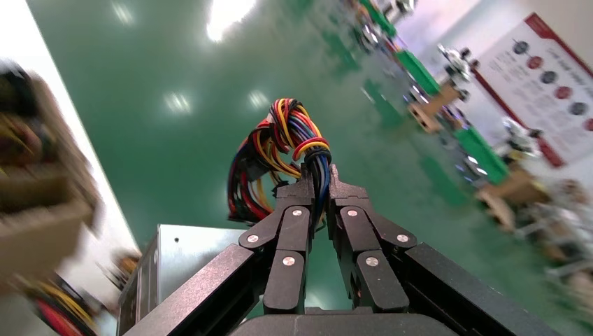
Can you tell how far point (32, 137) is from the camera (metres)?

Somewhere near 0.428 m.

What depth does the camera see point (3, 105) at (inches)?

17.7 in, roughly.

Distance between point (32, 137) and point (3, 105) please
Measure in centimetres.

Estimated: 8.3 cm.

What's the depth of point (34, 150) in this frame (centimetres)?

Approximately 43.0 cm.

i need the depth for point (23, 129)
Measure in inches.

About 16.8 in.

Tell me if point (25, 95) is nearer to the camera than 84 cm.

Yep.

